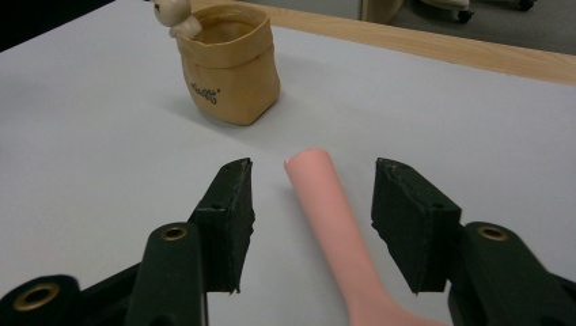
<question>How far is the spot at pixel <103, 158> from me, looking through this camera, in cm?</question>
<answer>about 25.0 cm</answer>
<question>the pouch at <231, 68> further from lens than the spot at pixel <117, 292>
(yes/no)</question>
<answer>yes</answer>
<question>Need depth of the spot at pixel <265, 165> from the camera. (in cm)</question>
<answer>about 22.5 cm</answer>
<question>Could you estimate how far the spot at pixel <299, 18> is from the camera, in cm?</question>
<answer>about 43.8 cm</answer>
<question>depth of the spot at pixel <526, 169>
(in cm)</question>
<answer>about 19.6 cm</answer>
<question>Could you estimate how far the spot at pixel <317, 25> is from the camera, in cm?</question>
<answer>about 41.5 cm</answer>
